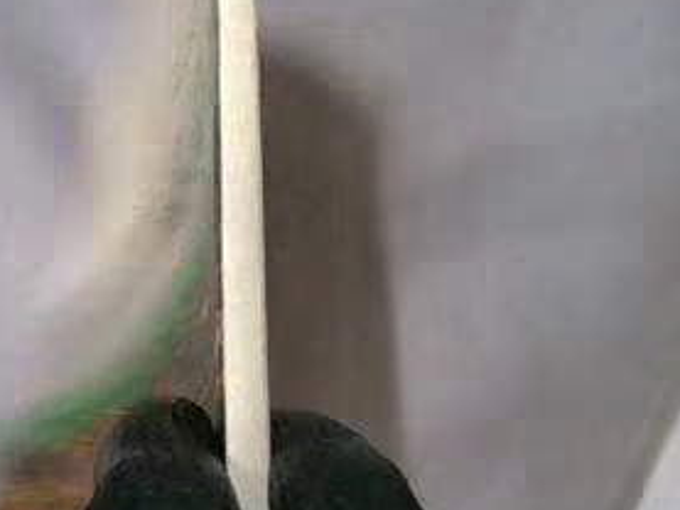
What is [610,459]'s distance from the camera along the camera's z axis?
20.8 cm

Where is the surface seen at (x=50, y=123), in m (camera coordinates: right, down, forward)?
(-0.100, -0.046, 0.341)

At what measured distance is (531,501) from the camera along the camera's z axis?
206mm

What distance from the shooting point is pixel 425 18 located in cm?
31.1

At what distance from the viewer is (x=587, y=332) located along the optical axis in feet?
0.728

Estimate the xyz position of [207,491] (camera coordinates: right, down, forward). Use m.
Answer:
(-0.010, 0.018, 0.073)

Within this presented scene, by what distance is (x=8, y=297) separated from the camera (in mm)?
285

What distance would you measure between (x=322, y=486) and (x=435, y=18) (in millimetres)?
252

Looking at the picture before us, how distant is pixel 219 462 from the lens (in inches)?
3.11

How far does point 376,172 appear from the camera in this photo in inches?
10.61

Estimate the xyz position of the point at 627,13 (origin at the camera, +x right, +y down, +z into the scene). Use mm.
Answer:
(71, -60, 278)

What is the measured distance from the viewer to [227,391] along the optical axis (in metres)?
0.080

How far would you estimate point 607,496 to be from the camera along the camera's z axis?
8.19 inches
